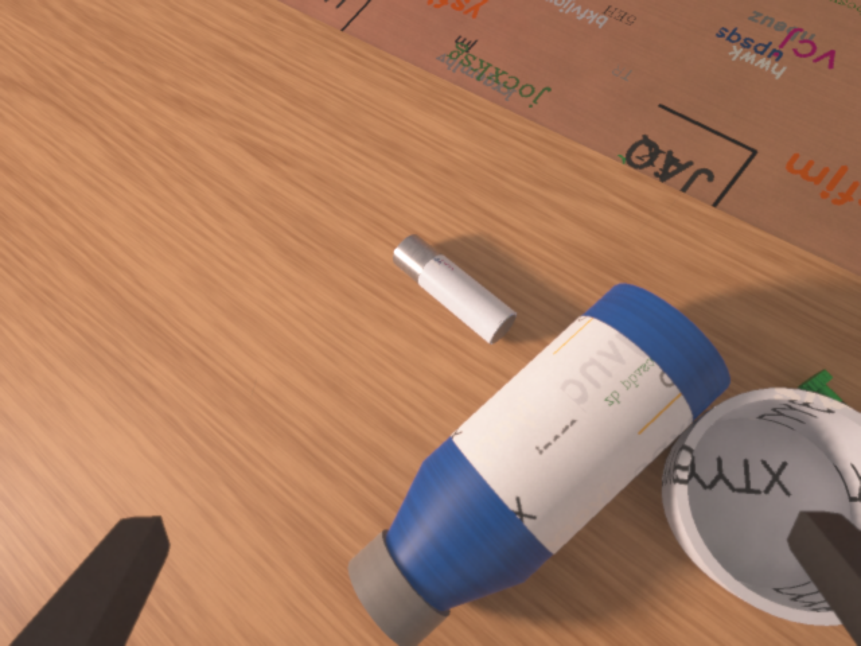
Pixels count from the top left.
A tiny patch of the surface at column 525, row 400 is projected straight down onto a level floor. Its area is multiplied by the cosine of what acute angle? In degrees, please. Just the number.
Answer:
34
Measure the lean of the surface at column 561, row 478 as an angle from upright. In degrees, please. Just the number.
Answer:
66
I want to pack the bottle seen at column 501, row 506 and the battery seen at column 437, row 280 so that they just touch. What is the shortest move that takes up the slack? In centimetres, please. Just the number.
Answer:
1.9
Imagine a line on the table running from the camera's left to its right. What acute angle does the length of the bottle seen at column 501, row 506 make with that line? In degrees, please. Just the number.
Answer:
41
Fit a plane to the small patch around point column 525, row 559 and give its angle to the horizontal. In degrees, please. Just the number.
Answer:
53
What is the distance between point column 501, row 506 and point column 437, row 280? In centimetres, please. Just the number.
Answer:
8.5
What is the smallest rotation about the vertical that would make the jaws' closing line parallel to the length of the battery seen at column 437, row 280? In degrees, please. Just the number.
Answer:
44
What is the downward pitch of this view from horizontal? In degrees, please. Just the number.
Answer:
69
